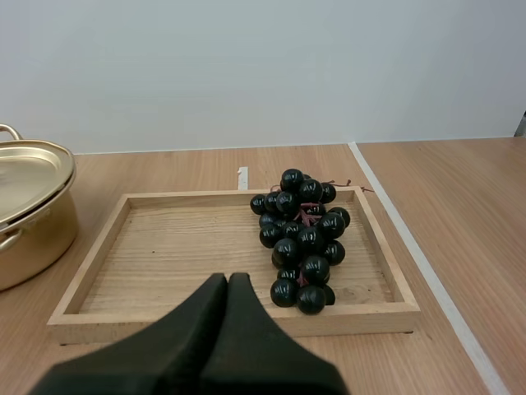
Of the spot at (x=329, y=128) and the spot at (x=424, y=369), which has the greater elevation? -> The spot at (x=329, y=128).
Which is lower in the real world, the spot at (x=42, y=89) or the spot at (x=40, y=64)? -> The spot at (x=42, y=89).
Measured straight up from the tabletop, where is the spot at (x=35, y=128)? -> Approx. 44 millimetres.
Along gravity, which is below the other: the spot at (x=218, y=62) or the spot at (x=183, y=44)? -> The spot at (x=218, y=62).
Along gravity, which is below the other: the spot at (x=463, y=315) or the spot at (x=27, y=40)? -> The spot at (x=463, y=315).
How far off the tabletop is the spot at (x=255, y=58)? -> Approx. 127 millimetres.
